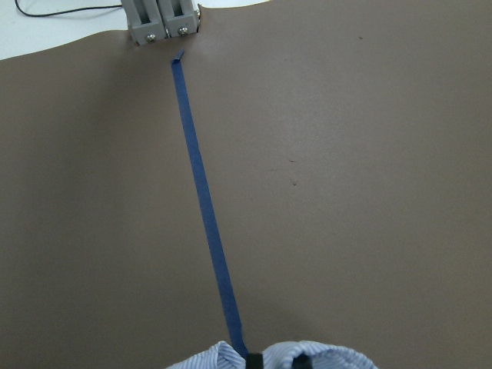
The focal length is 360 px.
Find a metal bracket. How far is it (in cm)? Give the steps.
Position in the image: (154, 19)
Edge pixels: (127, 22), (199, 22)
Apparent size = 199 - 127 = 72 px
Physical size ≈ 6.8 cm
Depth = focal length · physical size / apparent size = 360 · 6.8 / 72 = 34.0 cm
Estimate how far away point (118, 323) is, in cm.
25.3
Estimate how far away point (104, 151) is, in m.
0.31
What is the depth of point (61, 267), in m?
0.27
